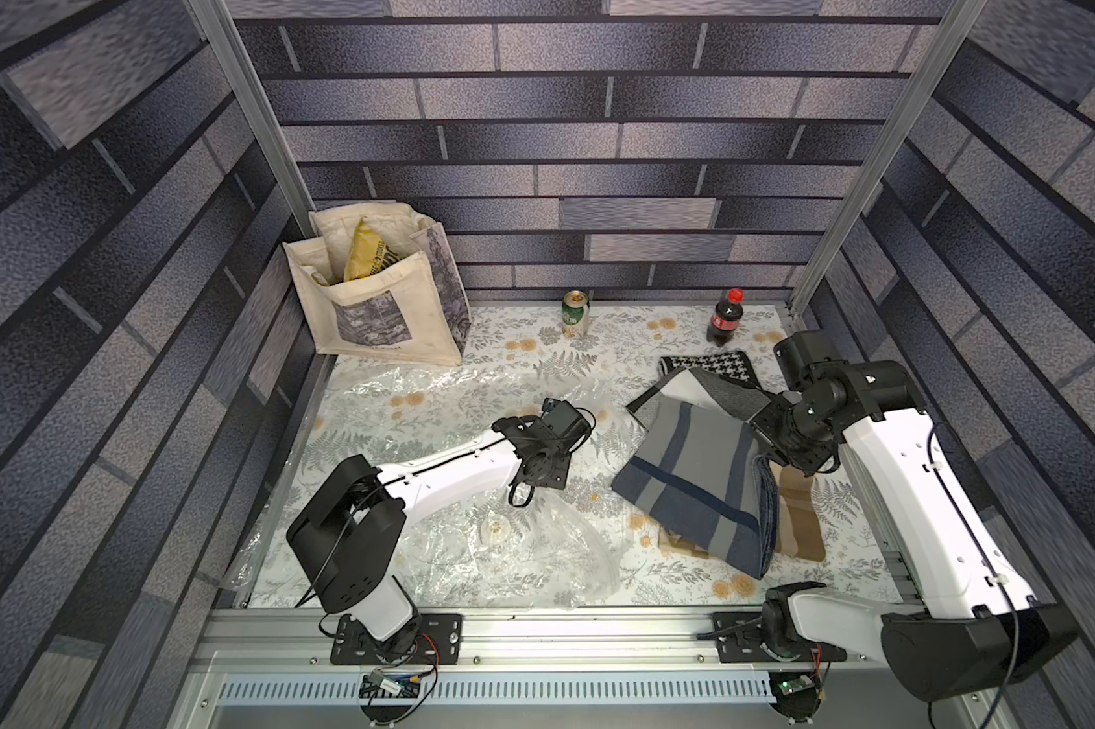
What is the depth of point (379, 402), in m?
1.045
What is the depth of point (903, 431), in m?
0.459
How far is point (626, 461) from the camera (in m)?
0.940
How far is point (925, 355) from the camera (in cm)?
84.4
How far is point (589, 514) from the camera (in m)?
0.887
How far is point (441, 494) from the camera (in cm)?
50.8
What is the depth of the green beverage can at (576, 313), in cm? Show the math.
Physical span ≈ 11.5 cm
Opposite edges: (574, 337), (577, 289)
Span in the image = √((577 − 574)² + (337 − 289)²) = 48 px
Focal length ≈ 470 px
Distance from the camera = focal length × physical span ÷ span in the image = 470 × 11.5 ÷ 48 = 112.6 cm
